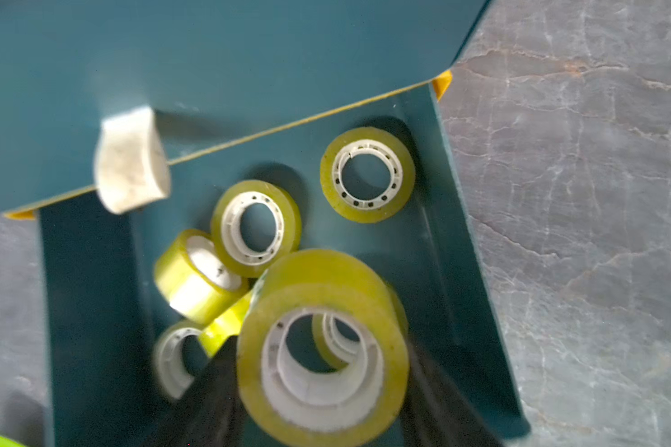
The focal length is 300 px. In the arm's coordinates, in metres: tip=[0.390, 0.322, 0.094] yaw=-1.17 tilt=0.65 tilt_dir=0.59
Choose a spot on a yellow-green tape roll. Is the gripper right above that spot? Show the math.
Yellow-green tape roll: pixel (318, 412)
Spot straight below the gripper: (320, 355)
Gap right in the image ≈ 0.002 m
Gap up in the image ≈ -0.008 m
Image right, in the arm's axes = (cos(yaw), sin(yaw)) = (cos(-1.17), sin(-1.17)) = (0.390, -0.921)
Image up, in the arm's axes = (-sin(yaw), cos(yaw)) = (0.921, 0.390)
Move = gap right * image right + gap up * image up = 0.002 * (0.390, -0.921) + (-0.008) * (0.921, 0.390) = (-0.007, -0.005) m
New position = tip + move = (0.390, 0.322) + (-0.007, -0.005) = (0.383, 0.317) m
Length of the move = sqrt((-0.007)^2 + (-0.005)^2) = 0.009 m
Lined up (within 0.02 m)? 0.009 < 0.02, so yes
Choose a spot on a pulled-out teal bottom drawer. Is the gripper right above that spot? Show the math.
Pulled-out teal bottom drawer: pixel (110, 312)
Spot straight below the gripper: (320, 355)
Gap right in the image ≈ -0.119 m
Gap up in the image ≈ -0.003 m
Image right, in the arm's axes = (cos(yaw), sin(yaw)) = (cos(-1.17), sin(-1.17)) = (0.390, -0.921)
Image up, in the arm's axes = (-sin(yaw), cos(yaw)) = (0.921, 0.390)
Move = gap right * image right + gap up * image up = -0.119 * (0.390, -0.921) + (-0.003) * (0.921, 0.390) = (-0.049, 0.108) m
New position = tip + move = (0.390, 0.322) + (-0.049, 0.108) = (0.341, 0.430) m
Length of the move = sqrt((-0.049)^2 + 0.108^2) = 0.119 m
Lined up (within 0.02 m)? 0.119 >= 0.02, so no
